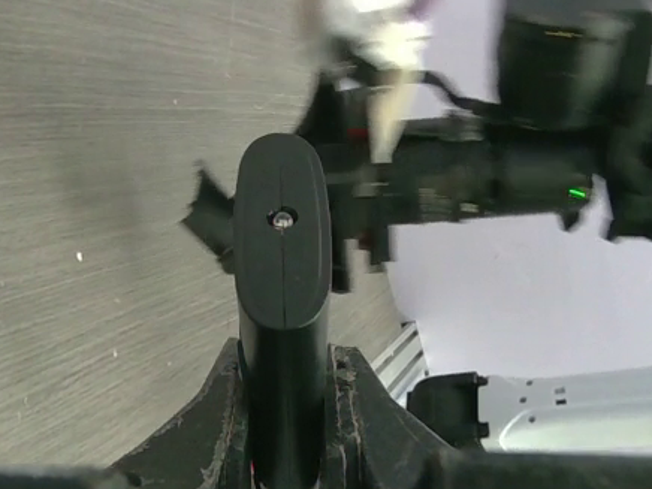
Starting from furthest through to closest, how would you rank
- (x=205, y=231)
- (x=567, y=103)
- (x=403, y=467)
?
1. (x=205, y=231)
2. (x=567, y=103)
3. (x=403, y=467)

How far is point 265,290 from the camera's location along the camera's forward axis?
0.09 metres

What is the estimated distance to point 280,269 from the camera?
0.09 m

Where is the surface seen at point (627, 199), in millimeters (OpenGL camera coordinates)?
(145, 21, -315)

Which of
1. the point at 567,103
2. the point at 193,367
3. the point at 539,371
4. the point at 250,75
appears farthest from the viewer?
the point at 539,371

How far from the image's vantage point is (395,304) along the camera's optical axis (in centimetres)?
84.7

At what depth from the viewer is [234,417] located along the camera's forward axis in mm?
93

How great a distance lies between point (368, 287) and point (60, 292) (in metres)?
0.47

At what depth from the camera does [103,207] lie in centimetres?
40.7

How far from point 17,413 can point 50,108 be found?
7.08 inches

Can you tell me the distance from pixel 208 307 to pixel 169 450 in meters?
0.41

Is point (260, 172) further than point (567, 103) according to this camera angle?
No

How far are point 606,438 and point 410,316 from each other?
41.6 cm

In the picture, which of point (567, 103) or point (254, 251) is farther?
point (567, 103)

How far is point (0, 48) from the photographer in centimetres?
36.1

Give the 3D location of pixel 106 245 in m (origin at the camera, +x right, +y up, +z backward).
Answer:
(-0.137, -0.001, -0.401)

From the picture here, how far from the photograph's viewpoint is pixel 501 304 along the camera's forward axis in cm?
84.1

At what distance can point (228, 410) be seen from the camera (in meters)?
0.10

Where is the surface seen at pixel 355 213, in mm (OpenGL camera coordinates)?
(14, 15, -320)

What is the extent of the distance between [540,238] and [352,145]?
56.2 cm

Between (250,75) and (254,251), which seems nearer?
(254,251)

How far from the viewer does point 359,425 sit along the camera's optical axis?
0.295 feet

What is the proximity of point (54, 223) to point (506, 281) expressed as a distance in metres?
0.61
